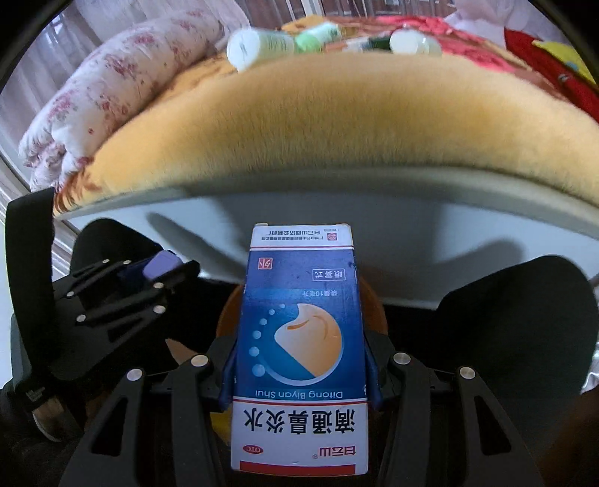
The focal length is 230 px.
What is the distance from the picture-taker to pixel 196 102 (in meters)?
0.154

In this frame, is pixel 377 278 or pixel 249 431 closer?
pixel 249 431

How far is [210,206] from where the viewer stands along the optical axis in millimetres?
273

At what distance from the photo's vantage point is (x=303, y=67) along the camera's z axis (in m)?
0.122

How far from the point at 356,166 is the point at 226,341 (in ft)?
0.421

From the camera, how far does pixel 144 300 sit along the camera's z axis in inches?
4.52

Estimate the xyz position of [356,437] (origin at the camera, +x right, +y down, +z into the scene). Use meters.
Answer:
(0.019, 0.061, 0.061)

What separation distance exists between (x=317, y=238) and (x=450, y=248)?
206mm

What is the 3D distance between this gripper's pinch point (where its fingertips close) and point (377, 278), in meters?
0.258

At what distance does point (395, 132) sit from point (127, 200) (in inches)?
12.84

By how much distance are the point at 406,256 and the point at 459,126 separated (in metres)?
0.200

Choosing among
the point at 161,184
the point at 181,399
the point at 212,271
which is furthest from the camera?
the point at 212,271

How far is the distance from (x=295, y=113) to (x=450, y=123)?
93 millimetres

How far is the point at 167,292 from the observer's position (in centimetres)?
13.4

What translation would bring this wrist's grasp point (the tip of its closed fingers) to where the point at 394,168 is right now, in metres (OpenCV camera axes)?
(0.060, -0.097, 0.005)

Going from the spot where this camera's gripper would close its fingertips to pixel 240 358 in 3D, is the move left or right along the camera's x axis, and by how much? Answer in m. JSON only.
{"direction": "left", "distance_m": 0.024}

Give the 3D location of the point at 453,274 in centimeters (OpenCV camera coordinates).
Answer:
(22.3, 2.2, 28.4)

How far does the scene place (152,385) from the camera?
0.200 ft

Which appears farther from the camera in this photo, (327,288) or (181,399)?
(327,288)

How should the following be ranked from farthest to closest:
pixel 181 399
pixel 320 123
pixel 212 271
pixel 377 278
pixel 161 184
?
pixel 212 271, pixel 377 278, pixel 161 184, pixel 320 123, pixel 181 399

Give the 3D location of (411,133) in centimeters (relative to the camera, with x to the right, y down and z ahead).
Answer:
(6.3, -7.2, 10.6)

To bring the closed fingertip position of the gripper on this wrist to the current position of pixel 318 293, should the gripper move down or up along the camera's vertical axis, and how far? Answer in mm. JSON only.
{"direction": "up", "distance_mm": 23}

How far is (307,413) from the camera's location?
67 mm

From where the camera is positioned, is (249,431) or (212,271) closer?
(249,431)

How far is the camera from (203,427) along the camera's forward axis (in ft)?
0.151

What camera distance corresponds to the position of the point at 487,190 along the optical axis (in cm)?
12.1

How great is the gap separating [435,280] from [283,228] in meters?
0.300
